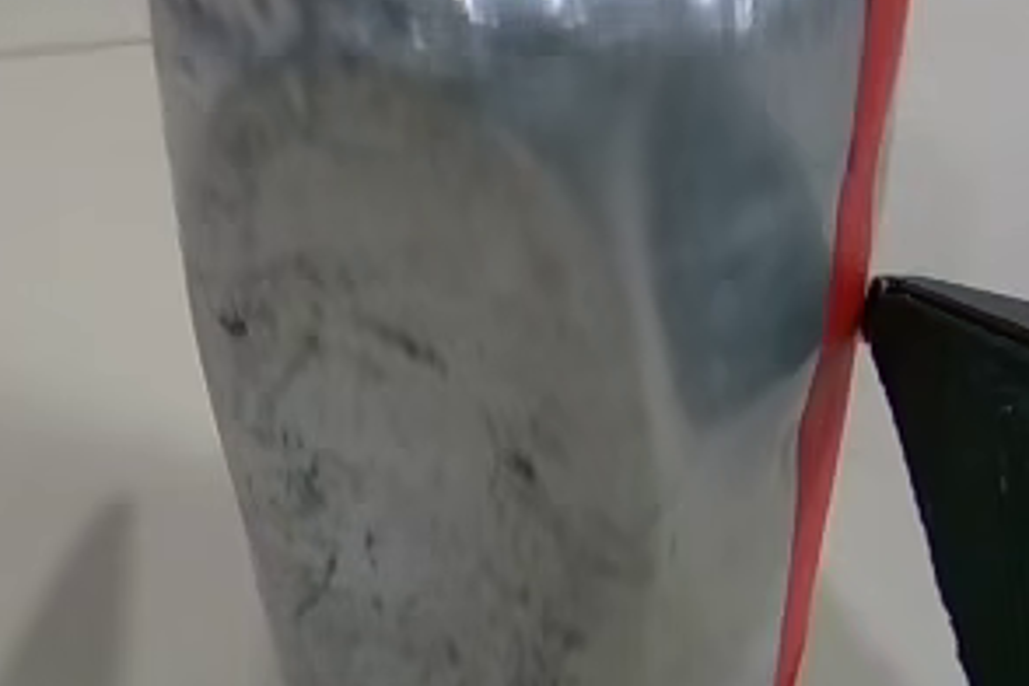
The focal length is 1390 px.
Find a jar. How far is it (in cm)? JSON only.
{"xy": [512, 400], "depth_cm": 8.7}
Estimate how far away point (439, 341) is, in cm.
8.6
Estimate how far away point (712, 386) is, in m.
0.088
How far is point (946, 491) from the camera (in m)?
0.090
